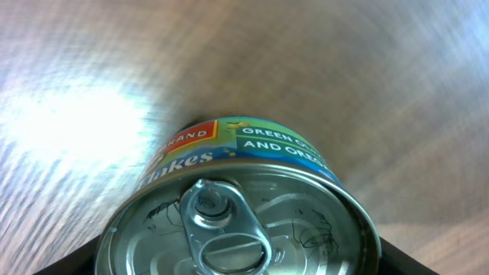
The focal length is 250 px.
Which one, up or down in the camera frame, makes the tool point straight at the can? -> up
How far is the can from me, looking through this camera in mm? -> 67 mm
